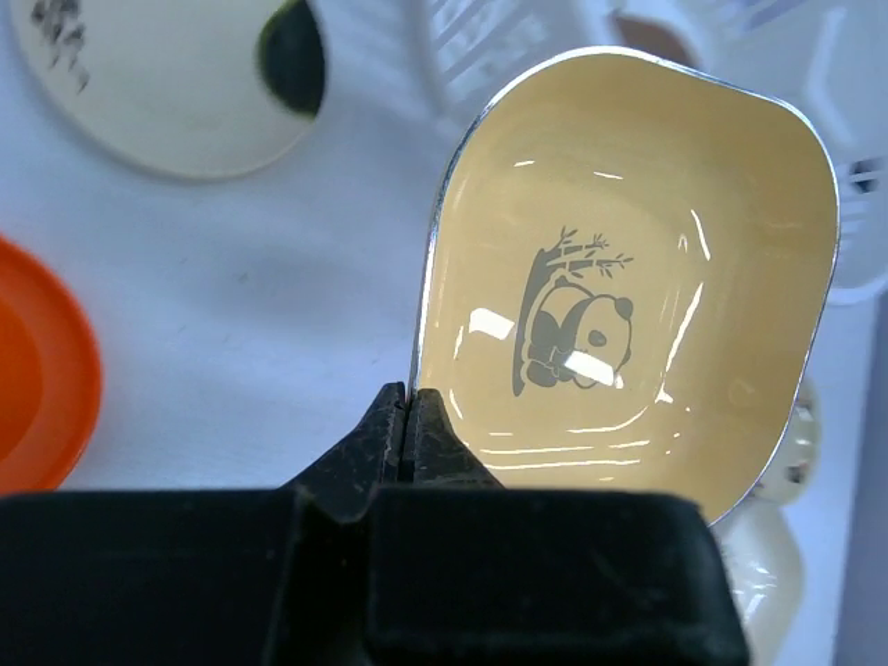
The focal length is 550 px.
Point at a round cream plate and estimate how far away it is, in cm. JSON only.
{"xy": [167, 97], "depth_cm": 29.2}
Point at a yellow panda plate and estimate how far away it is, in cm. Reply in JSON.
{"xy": [632, 278], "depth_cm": 19.6}
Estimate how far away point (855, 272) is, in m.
0.38
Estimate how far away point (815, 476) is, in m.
0.63
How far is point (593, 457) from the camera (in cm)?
20.9
